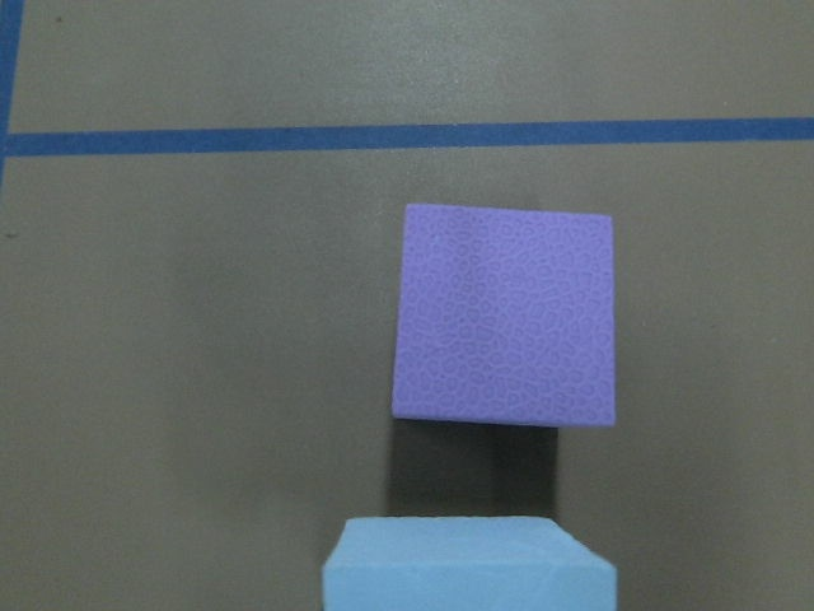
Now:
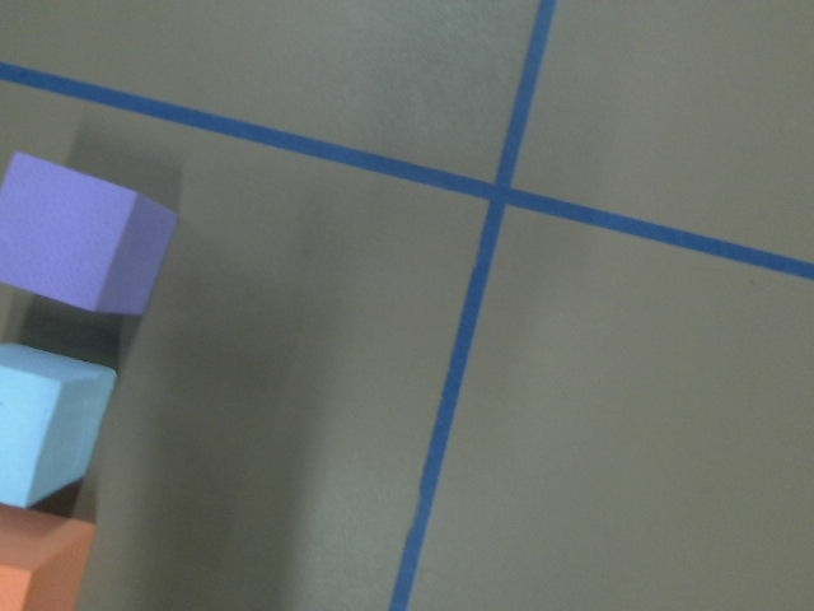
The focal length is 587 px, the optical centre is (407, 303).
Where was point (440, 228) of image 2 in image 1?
out of view
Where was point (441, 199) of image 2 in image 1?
out of view
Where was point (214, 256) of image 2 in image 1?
[630, 312]
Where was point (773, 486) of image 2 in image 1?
out of view
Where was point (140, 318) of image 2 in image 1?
[556, 433]
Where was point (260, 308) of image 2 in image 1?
[721, 371]
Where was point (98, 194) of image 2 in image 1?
[559, 231]
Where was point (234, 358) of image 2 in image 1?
[712, 456]
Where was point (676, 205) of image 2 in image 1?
out of view
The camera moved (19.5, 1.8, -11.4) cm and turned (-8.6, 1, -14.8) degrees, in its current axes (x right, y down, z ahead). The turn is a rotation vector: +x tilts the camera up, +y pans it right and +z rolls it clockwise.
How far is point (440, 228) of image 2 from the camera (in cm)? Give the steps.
In image 1: out of view, so can't triangulate
Depth by eye: about 35.1 cm
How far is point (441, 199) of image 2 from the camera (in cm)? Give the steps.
In image 1: out of view, so can't triangulate
Depth by eye: about 35.1 cm
